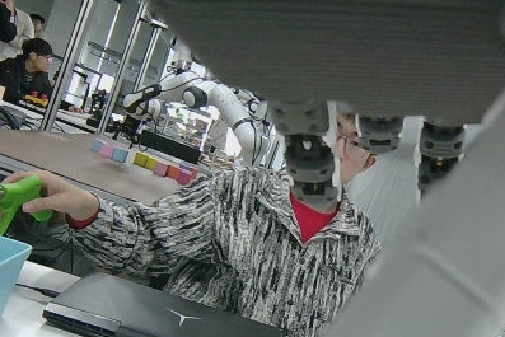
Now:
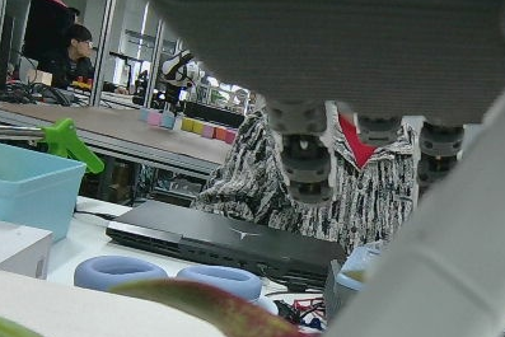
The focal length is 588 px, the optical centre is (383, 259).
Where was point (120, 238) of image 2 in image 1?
[56, 321]
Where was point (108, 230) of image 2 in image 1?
[45, 312]
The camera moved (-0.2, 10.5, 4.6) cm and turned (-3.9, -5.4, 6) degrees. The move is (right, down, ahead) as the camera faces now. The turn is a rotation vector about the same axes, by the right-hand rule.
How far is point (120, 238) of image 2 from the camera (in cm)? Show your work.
Same point in image 1: (56, 321)
Lens distortion: small
With the camera's turn undone = (56, 321) rotated by (3.9, 5.4, -6) degrees = (133, 308)
Disparity in y = 308 - 238 = 70 px
Pixels from centre = 308 - 259 = 49 px
Depth = (focal length * move down - pixels from centre * move ahead) / disparity = (588 * 10.5 - 49 * 4.6) / 70 = (6174 - 225.4) / 70 = 5948.6 / 70 = 85.0 cm
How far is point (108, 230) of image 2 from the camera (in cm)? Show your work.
Same point in image 1: (45, 312)
Lens distortion: small
With the camera's turn undone = (45, 312) rotated by (3.9, 5.4, -6) degrees = (122, 301)
Disparity in y = 301 - 230 = 71 px
Pixels from centre = 301 - 259 = 42 px
Depth = (focal length * move down - pixels from centre * move ahead) / disparity = (588 * 10.5 - 42 * 4.6) / 71 = (6174 - 193.2) / 71 = 5980.8 / 71 = 84.2 cm
